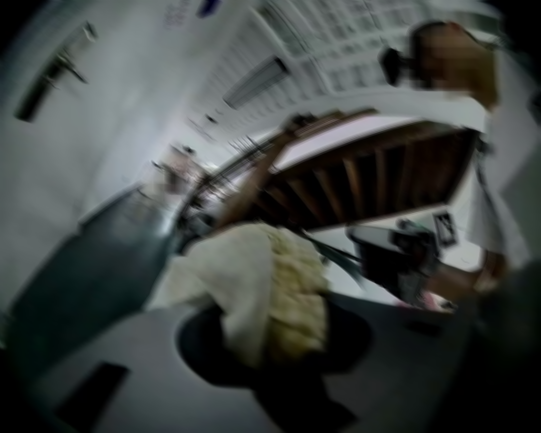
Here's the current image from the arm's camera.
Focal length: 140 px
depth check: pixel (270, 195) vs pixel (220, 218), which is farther pixel (270, 195)
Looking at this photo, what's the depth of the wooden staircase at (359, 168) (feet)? about 3.9 feet
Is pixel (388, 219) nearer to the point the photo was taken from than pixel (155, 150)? yes
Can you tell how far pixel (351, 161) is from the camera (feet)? about 3.5 feet
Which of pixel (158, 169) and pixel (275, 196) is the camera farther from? pixel (158, 169)
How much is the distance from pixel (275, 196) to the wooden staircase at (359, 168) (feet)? about 3.1 feet
